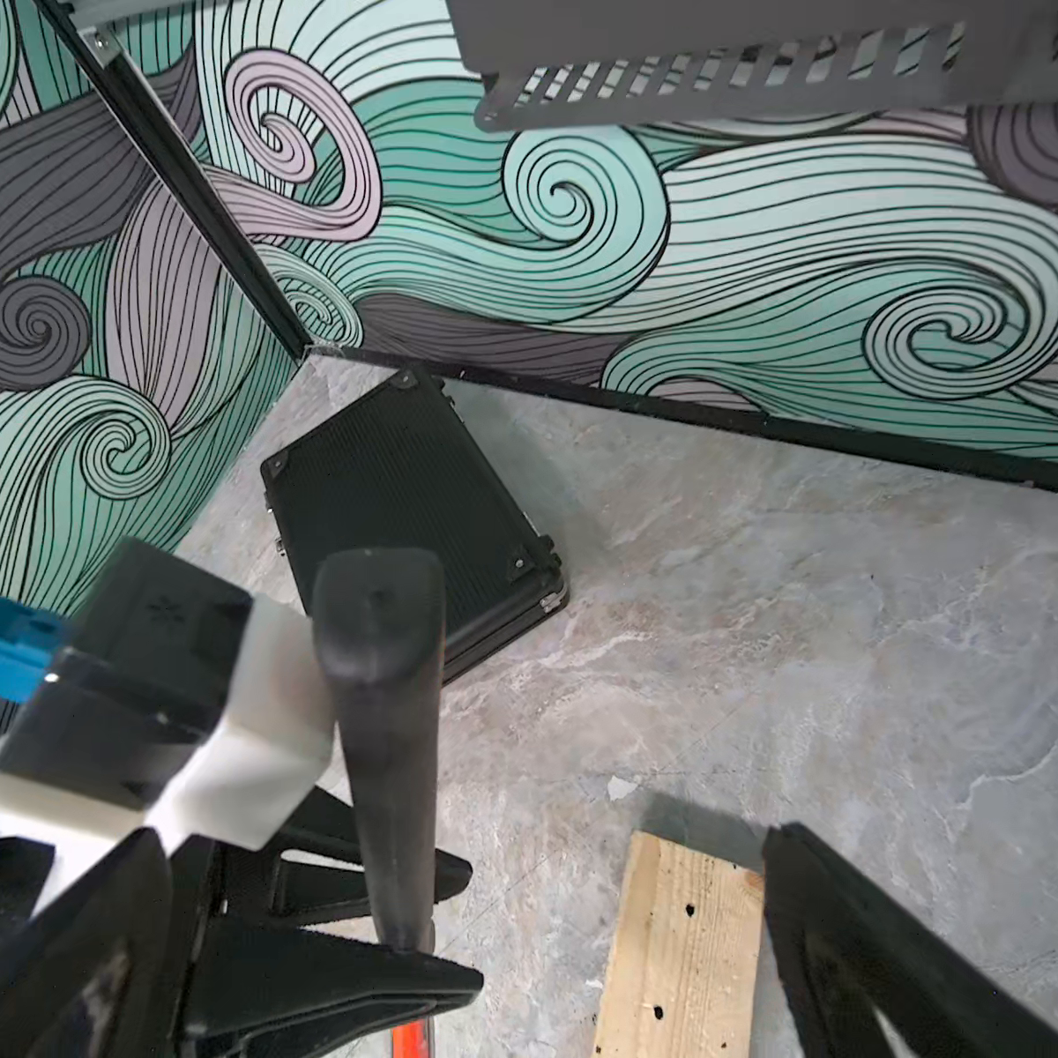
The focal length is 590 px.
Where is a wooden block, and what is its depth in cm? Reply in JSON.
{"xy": [689, 927], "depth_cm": 34.6}
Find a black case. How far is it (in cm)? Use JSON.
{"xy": [389, 479], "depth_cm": 57.7}
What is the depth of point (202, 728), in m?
0.094
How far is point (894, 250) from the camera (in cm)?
40.4
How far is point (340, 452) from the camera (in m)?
0.617
